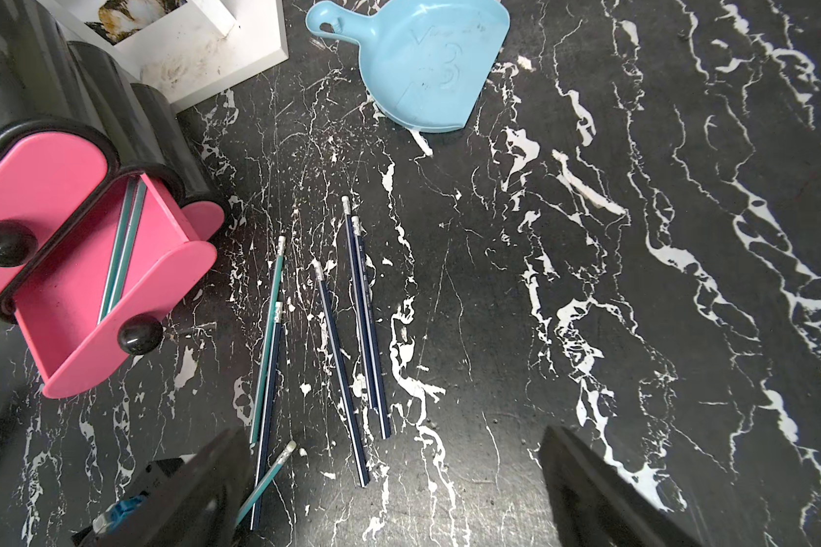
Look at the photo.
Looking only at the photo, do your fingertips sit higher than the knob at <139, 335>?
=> no
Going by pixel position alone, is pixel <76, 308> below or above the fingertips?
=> above
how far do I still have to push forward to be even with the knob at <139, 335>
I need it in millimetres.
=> 147 millimetres
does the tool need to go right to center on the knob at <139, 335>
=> no
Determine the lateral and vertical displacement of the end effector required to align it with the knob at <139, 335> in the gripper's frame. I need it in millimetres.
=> 208 millimetres to the left, 83 millimetres down
